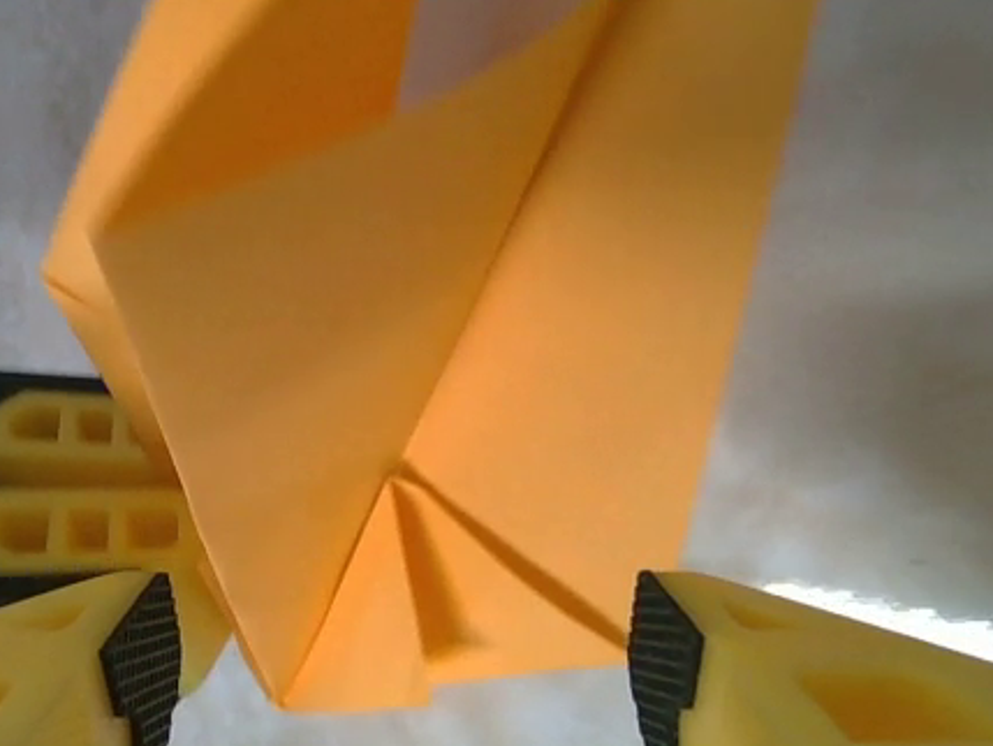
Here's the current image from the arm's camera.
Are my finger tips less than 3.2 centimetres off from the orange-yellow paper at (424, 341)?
no

